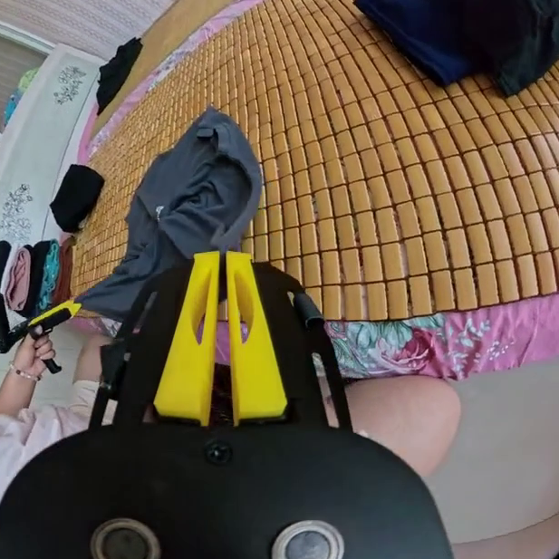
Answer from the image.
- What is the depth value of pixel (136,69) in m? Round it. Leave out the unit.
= 1.04
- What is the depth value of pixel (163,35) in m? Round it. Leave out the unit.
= 0.93
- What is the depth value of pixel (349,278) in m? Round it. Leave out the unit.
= 0.33
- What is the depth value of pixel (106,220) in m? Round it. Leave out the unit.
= 0.78
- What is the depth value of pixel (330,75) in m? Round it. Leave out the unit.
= 0.38
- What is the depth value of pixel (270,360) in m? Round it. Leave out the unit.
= 0.07
